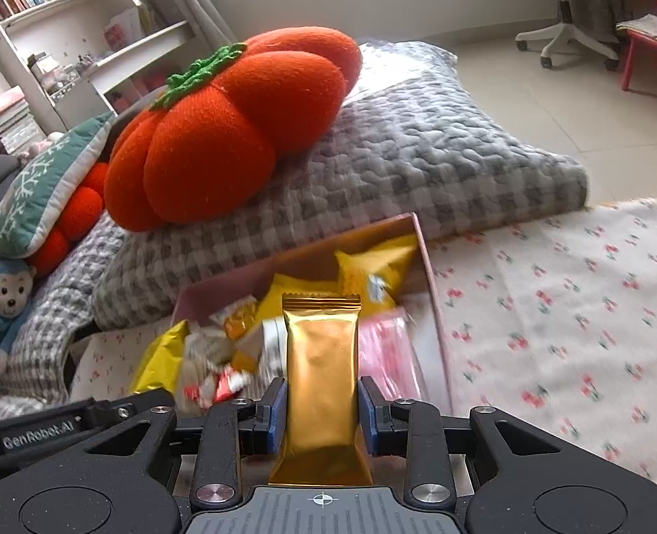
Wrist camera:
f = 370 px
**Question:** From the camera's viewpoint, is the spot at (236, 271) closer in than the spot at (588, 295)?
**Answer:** no

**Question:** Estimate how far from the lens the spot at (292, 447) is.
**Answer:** 119 mm

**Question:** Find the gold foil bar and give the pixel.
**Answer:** (321, 375)

